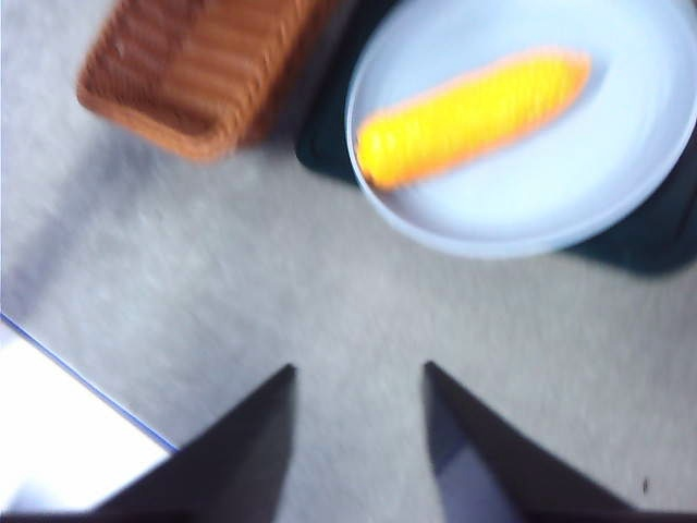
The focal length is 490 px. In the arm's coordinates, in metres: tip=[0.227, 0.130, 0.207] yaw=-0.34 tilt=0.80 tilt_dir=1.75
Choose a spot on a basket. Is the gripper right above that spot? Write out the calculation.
Basket: at (202, 65)
Spot straight below the gripper: (501, 400)
Error right in the image ~ -0.227 m
Error up in the image ~ 0.279 m
Image right, in the arm's axes = (cos(yaw), sin(yaw)) = (cos(-0.34), sin(-0.34)) = (0.943, -0.333)
Image up, in the arm's axes = (-sin(yaw), cos(yaw)) = (0.333, 0.943)
Move = error right * image right + error up * image up = -0.227 * (0.943, -0.333) + 0.279 * (0.333, 0.943) = (-0.121, 0.339) m
Goal = tip + move = (0.227, 0.130) + (-0.121, 0.339) = (0.106, 0.469) m
Distance to move = sqrt((-0.121)**2 + 0.339**2) = 0.360 m
Lined up (within 0.02 m)? 0.360 >= 0.02, so no
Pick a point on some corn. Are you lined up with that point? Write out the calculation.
Corn: at (474, 113)
Spot straight below the gripper: (501, 400)
Error right in the image ~ 0.007 m, ignoring height (the point only appears left of the landing spot because of the viewpoint)
Error up in the image ~ 0.153 m
Image right, in the arm's axes = (cos(yaw), sin(yaw)) = (cos(-0.34), sin(-0.34)) = (0.943, -0.333)
Image up, in the arm's axes = (-sin(yaw), cos(yaw)) = (0.333, 0.943)
Move = error right * image right + error up * image up = 0.007 * (0.943, -0.333) + 0.153 * (0.333, 0.943) = (0.058, 0.142) m
Goal = tip + move = (0.227, 0.130) + (0.058, 0.142) = (0.285, 0.272) m
Distance to move = sqrt(0.058**2 + 0.142**2) = 0.153 m
Lined up (within 0.02 m)? 0.153 >= 0.02, so no
